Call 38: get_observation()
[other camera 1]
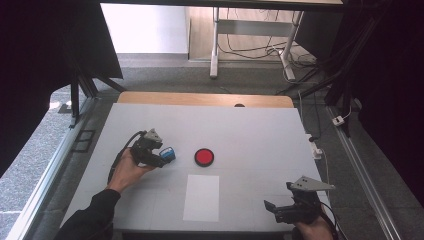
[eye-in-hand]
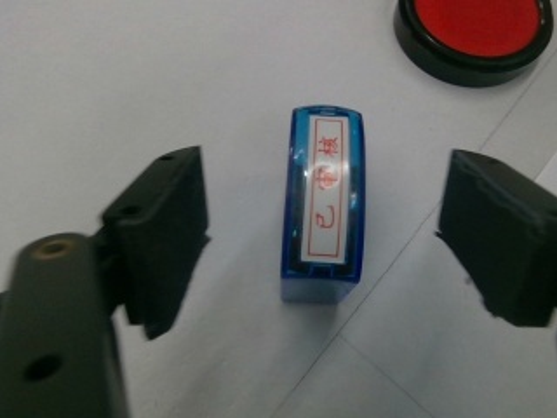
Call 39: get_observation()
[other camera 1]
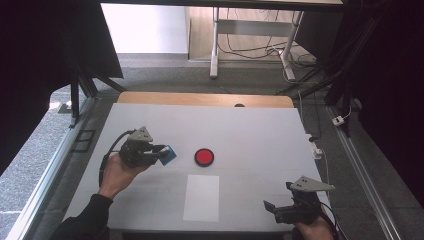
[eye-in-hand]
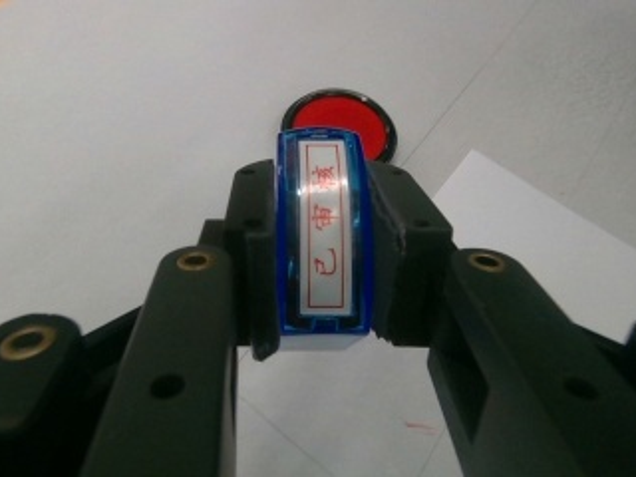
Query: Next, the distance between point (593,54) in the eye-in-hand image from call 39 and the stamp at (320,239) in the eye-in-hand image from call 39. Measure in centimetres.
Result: Approx. 33.5 centimeters.
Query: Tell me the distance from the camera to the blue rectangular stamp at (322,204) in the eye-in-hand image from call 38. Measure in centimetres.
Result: Approx. 8.9 centimeters.
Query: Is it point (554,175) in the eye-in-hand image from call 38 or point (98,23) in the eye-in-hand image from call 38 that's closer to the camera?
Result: Point (554,175) in the eye-in-hand image from call 38.
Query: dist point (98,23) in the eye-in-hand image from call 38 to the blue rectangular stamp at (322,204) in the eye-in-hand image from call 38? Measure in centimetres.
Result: Approx. 15.5 centimeters.
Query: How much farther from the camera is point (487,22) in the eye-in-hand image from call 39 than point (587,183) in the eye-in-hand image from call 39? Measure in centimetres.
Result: Approx. 6.5 centimeters.
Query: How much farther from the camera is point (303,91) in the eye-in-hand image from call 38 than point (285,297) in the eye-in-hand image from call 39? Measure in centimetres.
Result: 6.0 centimeters.
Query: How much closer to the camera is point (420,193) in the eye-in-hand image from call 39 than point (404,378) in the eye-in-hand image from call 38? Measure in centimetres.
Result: 2.1 centimeters.
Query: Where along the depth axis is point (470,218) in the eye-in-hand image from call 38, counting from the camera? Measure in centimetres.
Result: Approx. 8.9 centimeters.
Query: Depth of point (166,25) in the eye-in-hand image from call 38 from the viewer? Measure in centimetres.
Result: Approx. 17.7 centimeters.
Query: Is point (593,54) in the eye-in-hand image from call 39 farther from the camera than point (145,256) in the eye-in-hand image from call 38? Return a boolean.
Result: True
